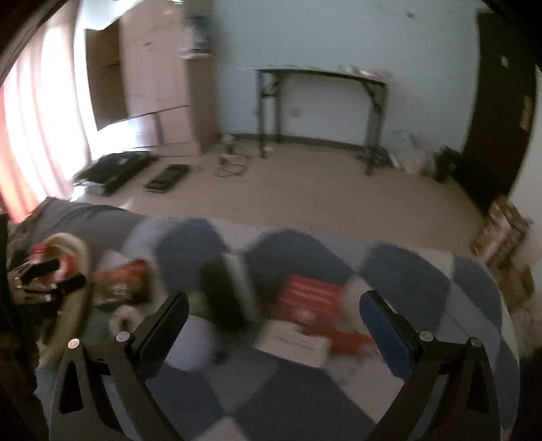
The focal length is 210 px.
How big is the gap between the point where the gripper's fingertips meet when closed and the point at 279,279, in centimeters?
11.4

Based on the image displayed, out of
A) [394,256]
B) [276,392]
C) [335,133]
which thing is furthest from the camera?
[335,133]

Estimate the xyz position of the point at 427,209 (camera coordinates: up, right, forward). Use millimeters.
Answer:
(156, 1059, 1138)

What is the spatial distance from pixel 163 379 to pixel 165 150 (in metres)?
1.969

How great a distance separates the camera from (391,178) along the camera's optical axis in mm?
1400

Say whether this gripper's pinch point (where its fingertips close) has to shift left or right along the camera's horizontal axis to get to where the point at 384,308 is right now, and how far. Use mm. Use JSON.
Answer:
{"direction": "right", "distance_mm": 52}

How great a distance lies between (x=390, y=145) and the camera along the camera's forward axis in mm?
1528

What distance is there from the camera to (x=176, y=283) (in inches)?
9.55

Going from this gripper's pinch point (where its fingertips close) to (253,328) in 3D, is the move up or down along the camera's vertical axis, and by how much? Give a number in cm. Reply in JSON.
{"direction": "down", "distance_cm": 6.3}

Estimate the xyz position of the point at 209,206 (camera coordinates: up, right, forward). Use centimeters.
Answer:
(15.0, -35.3, 116.0)

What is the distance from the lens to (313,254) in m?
0.266

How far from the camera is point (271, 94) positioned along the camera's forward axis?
4.913 ft

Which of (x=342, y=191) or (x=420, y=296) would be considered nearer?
(x=420, y=296)

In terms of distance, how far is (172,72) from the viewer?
1.164m

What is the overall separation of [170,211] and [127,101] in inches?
53.62

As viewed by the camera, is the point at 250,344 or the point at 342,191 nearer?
the point at 250,344

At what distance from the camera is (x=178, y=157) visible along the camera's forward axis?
170.4 cm

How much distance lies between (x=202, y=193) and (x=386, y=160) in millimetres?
1486

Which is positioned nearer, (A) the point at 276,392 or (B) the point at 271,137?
(A) the point at 276,392

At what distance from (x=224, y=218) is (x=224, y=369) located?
0.953 meters

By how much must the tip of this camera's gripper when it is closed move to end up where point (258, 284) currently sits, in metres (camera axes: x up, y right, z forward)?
(-0.023, -0.016, 0.108)

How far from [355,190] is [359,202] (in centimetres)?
12.9

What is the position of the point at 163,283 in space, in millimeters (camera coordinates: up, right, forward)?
(-66, -138, 241)

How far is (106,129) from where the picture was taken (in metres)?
1.534

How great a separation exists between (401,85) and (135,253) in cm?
196.6

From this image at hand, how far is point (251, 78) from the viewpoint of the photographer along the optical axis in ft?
4.860

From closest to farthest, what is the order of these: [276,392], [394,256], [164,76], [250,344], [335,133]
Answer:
[276,392], [250,344], [394,256], [164,76], [335,133]
